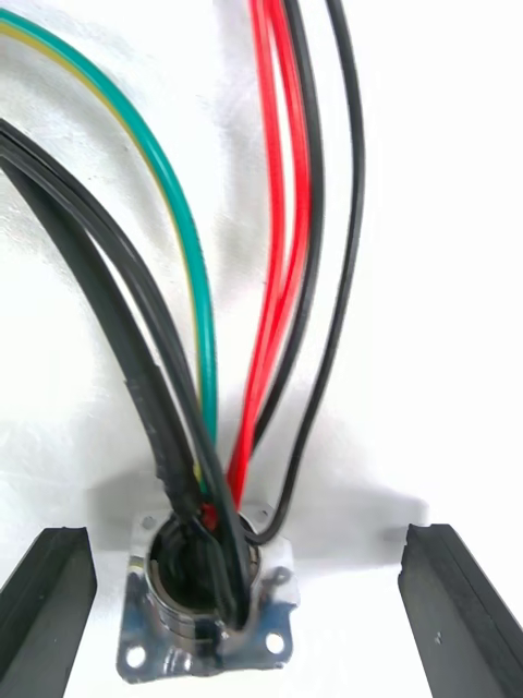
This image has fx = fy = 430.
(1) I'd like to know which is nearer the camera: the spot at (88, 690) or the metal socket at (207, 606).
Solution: the metal socket at (207, 606)
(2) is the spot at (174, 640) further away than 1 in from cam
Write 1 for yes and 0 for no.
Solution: 1
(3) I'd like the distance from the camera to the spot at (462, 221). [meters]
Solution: approx. 0.084 m
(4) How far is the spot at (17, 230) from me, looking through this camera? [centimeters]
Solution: approx. 8.6 cm
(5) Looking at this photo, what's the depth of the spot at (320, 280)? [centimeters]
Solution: approx. 8.9 cm
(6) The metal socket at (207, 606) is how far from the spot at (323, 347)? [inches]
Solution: approx. 2.3 in
